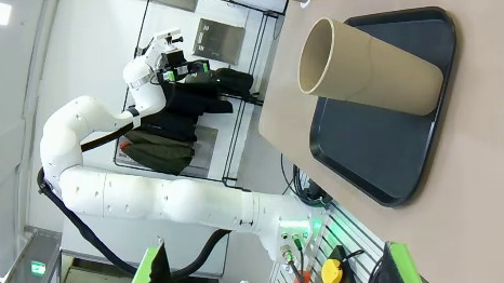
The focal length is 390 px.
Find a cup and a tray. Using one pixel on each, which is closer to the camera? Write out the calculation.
Cup: at (346, 64), depth: about 38.1 cm
Tray: at (375, 147), depth: about 55.3 cm
Comparison: 38.1 < 55.3
Closer to the camera: cup
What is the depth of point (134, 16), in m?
4.014
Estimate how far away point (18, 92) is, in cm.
351.4
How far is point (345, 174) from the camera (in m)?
0.603
